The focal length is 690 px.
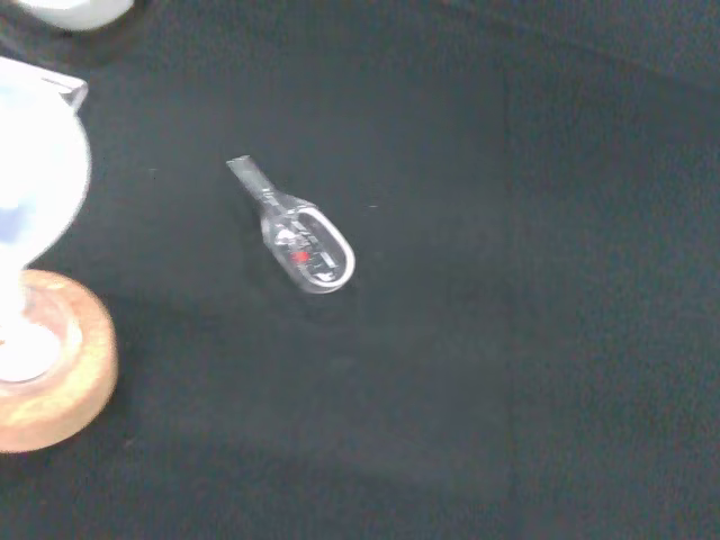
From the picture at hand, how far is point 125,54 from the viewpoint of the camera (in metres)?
0.456

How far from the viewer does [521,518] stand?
355 mm

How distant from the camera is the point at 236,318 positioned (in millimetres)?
372

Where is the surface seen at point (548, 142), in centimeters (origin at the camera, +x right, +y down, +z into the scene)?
(14.1, -9.8, 52.6)

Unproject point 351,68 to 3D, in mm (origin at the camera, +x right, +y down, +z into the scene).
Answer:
(-9, -151, 511)

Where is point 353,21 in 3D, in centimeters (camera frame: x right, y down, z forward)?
(-0.7, -19.6, 54.2)

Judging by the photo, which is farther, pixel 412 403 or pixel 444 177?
pixel 444 177

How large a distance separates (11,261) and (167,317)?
17.1 cm

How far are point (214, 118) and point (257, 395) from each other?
0.633 ft

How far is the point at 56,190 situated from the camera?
8.05 inches

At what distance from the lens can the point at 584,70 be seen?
59.2 cm

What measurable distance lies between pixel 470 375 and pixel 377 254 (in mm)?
92

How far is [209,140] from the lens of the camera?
0.436 m

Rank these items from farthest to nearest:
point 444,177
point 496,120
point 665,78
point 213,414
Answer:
point 665,78 > point 496,120 > point 444,177 > point 213,414

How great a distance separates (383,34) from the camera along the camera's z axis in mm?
544

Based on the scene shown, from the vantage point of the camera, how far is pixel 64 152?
0.686 feet

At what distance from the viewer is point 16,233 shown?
0.197 m

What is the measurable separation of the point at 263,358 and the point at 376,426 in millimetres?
69

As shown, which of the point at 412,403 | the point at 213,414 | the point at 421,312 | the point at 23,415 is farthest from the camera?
the point at 421,312

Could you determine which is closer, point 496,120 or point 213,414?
point 213,414

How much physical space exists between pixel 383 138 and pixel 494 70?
14.0cm

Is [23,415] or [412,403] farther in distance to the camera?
[412,403]

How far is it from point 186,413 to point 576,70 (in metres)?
0.439
